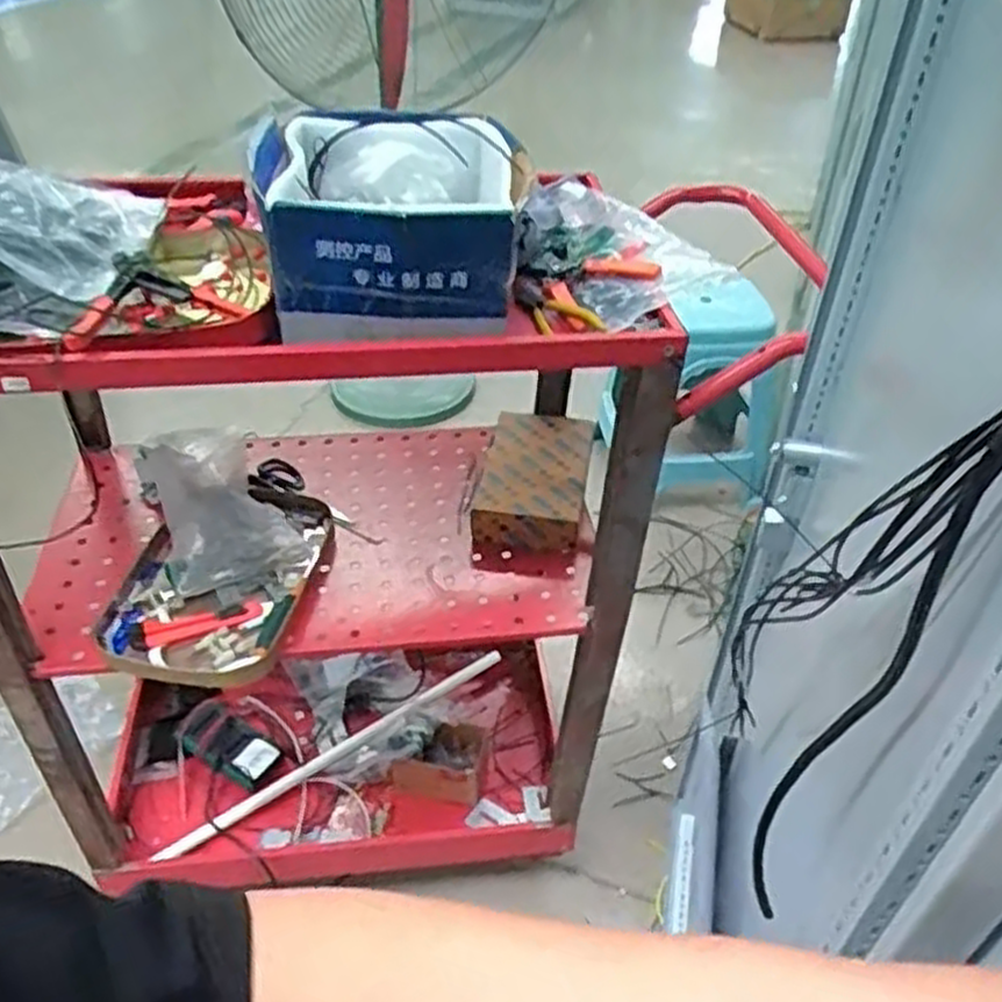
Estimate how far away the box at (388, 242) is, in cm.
87.5
